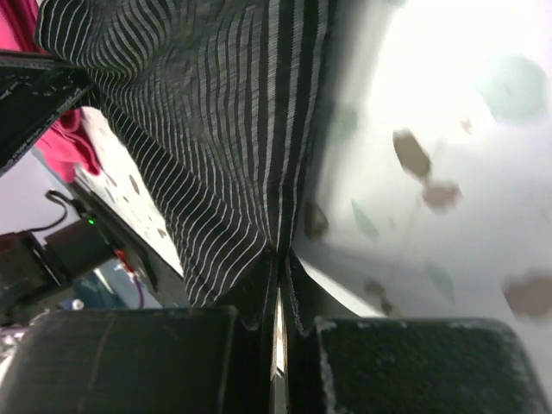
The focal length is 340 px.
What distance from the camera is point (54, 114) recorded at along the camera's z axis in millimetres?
184

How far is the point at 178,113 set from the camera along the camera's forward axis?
0.473 ft

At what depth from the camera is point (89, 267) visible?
39.3 centimetres

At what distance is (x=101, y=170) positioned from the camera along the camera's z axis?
32.6 cm

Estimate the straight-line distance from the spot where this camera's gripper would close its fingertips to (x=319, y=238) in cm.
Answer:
2.3

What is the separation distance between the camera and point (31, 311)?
13.71 inches

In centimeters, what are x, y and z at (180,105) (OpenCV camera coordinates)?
(-4.3, -4.4, 14.1)

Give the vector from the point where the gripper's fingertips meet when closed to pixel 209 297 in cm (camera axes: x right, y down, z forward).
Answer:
(-4.0, 2.9, 4.0)

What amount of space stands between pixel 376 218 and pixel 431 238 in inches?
0.71

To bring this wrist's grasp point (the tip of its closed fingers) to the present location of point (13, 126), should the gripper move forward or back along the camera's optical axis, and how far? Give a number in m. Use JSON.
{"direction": "forward", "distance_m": 0.022}

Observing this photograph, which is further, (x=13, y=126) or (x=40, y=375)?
(x=13, y=126)

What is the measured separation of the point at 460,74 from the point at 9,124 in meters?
0.204

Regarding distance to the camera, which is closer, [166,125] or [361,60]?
[361,60]

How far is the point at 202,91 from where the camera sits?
4.96 inches

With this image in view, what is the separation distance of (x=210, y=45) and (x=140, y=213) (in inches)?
9.12

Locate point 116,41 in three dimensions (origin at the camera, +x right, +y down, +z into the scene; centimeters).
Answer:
(-7.4, -7.6, 14.9)

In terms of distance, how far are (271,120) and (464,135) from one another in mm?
58

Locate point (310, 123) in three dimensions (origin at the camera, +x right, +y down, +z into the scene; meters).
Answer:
(0.009, -0.028, 0.106)

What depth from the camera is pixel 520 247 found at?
0.263 ft

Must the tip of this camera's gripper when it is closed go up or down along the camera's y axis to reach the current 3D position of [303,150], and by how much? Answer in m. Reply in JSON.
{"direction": "up", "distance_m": 0.038}

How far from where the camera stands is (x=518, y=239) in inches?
3.13

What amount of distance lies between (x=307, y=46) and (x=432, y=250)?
0.221ft

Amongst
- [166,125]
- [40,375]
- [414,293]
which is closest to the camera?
[40,375]

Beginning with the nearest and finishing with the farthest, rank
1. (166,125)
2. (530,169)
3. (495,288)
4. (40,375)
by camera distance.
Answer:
(40,375) < (530,169) < (495,288) < (166,125)

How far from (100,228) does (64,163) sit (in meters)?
0.082

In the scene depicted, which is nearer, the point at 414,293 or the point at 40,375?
the point at 40,375

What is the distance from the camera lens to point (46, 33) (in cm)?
17.1
